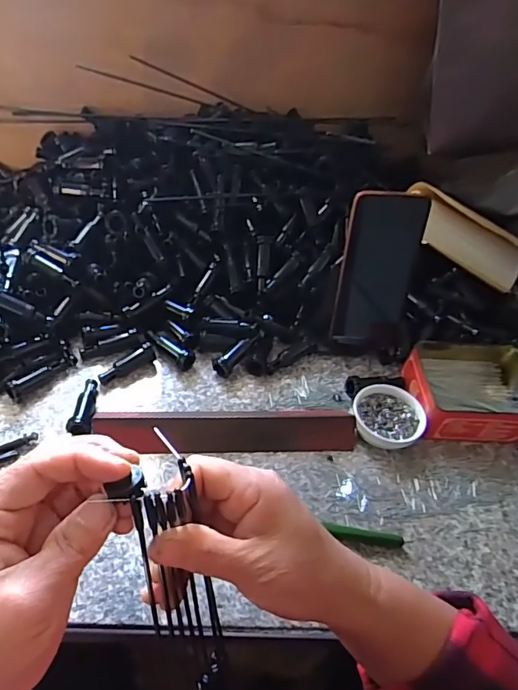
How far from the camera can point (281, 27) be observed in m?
0.658

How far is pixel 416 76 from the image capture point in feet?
2.219

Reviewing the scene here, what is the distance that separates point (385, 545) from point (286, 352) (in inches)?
9.22

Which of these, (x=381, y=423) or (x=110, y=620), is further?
(x=381, y=423)

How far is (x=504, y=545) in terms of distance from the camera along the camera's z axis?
1.531ft

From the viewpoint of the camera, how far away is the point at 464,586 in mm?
429

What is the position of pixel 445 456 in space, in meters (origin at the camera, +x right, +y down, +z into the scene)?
(0.194, 0.121, 0.532)

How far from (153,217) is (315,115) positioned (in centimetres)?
26.4

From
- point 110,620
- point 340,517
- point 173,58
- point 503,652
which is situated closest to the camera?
point 503,652

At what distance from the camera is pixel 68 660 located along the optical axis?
0.452 meters

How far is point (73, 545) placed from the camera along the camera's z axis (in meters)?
0.201

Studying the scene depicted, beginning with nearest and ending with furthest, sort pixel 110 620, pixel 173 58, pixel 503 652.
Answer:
pixel 503 652 < pixel 110 620 < pixel 173 58

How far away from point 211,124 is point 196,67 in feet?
0.208

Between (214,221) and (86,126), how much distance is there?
9.25 inches

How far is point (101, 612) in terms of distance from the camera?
0.364m

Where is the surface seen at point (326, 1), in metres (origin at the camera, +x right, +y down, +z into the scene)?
(0.073, -0.390, 0.649)

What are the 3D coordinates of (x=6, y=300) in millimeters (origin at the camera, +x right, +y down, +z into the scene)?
(-257, -43, 491)

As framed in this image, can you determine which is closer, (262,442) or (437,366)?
(262,442)

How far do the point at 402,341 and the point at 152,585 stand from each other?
0.454 meters

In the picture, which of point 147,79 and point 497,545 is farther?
point 147,79

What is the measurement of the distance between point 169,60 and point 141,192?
16.1 cm

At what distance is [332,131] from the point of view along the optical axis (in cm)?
71.4

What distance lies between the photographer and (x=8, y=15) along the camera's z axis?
0.602m
